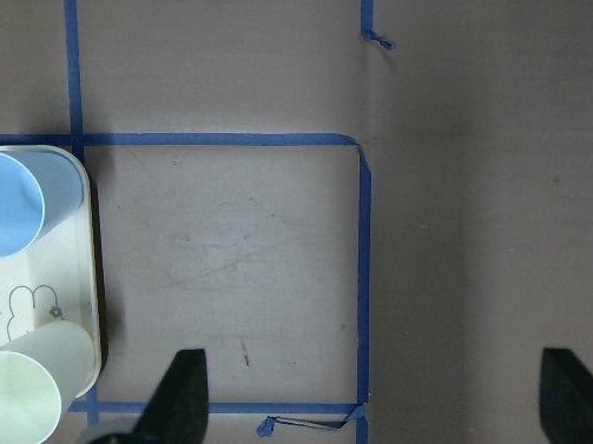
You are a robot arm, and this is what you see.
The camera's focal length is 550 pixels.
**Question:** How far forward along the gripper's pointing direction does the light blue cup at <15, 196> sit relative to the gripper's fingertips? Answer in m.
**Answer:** 0.292 m.

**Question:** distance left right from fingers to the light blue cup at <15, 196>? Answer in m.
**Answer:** Left by 0.281 m.

